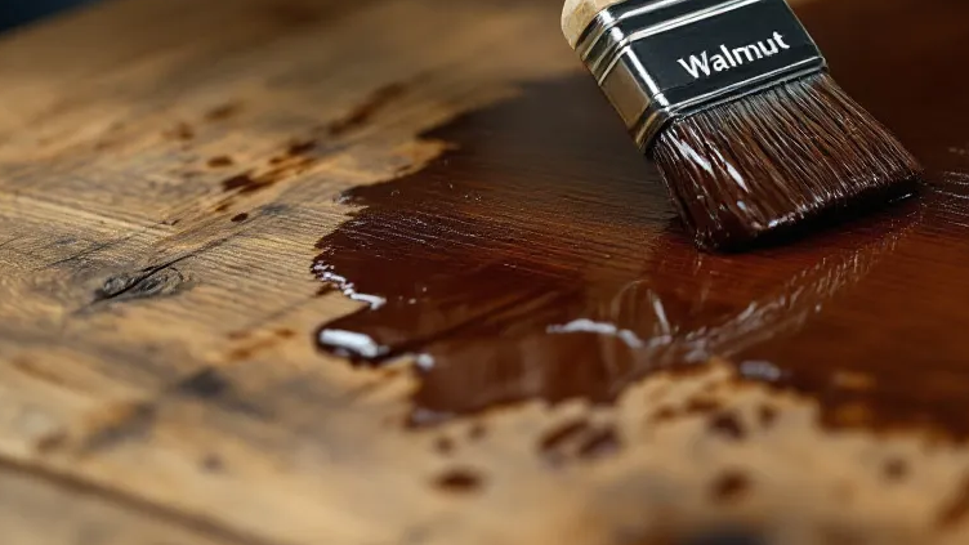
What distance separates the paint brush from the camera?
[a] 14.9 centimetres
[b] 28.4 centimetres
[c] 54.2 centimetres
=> c
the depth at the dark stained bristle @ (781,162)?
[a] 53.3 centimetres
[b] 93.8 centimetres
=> a
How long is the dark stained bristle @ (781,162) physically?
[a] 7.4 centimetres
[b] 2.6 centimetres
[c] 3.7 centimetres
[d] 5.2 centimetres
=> d
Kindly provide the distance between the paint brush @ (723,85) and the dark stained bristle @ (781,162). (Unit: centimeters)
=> 2.3 centimetres
